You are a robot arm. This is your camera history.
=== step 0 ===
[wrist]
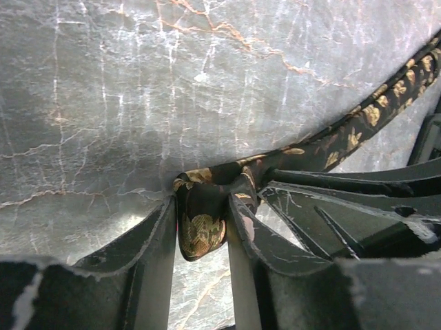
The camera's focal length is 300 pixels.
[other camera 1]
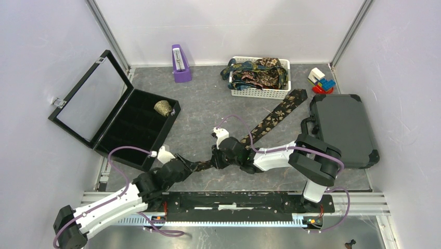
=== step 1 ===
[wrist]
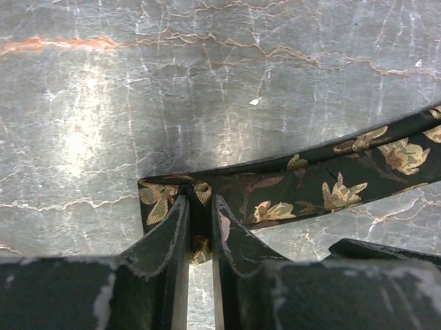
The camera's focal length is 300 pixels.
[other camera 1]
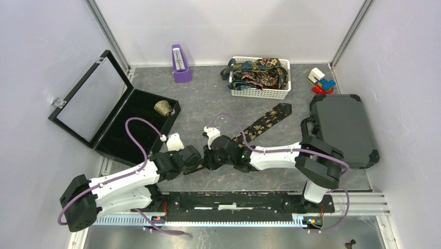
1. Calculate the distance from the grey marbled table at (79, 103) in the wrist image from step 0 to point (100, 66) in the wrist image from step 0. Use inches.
0.7in
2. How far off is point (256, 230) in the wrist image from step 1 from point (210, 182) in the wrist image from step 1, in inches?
1.9in
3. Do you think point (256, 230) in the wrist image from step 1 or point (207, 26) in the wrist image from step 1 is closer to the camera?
Point (207, 26) in the wrist image from step 1
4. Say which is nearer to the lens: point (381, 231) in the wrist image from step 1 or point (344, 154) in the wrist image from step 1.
Point (344, 154) in the wrist image from step 1
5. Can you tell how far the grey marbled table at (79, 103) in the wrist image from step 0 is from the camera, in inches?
4.5in
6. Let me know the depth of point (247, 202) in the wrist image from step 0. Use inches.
6.6in
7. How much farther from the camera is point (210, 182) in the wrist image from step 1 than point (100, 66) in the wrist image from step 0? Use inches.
2.2in
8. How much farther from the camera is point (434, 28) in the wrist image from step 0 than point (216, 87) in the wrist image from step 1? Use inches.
10.6in
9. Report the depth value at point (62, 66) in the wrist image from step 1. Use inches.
5.7in
